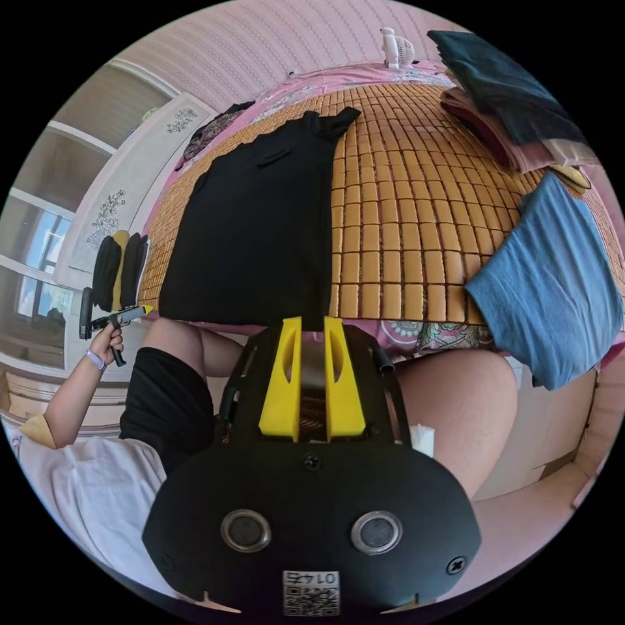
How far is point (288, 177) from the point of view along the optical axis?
274mm

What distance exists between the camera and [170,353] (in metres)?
0.349

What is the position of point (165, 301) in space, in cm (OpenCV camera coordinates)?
(-37.7, -4.1, 38.6)

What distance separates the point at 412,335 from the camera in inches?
7.52

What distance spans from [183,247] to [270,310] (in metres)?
0.360

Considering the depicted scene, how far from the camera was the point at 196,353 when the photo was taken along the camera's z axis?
40.8 centimetres

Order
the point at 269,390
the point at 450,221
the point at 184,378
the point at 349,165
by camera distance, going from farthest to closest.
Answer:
the point at 184,378, the point at 349,165, the point at 450,221, the point at 269,390

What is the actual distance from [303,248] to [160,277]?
50.9 cm

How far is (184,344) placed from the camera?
0.388m

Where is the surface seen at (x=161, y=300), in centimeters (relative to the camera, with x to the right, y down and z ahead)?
(-40.4, -4.6, 39.7)

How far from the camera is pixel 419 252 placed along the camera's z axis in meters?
0.174

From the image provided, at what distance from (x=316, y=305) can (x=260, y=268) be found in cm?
10.9

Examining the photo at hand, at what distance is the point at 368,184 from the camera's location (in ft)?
0.695

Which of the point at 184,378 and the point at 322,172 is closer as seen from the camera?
the point at 322,172

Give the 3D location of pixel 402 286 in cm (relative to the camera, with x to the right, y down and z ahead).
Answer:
(9.9, -3.3, 18.1)

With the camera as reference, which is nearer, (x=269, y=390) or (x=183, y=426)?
(x=269, y=390)

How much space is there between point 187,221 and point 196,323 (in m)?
0.309

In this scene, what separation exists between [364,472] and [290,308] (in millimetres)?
201

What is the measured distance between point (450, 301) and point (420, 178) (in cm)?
17.9

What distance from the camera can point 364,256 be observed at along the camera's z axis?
20.0 centimetres

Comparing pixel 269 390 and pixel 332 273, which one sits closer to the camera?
pixel 269 390

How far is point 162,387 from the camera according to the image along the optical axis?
0.898 ft

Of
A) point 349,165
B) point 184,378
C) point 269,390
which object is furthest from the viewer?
point 184,378
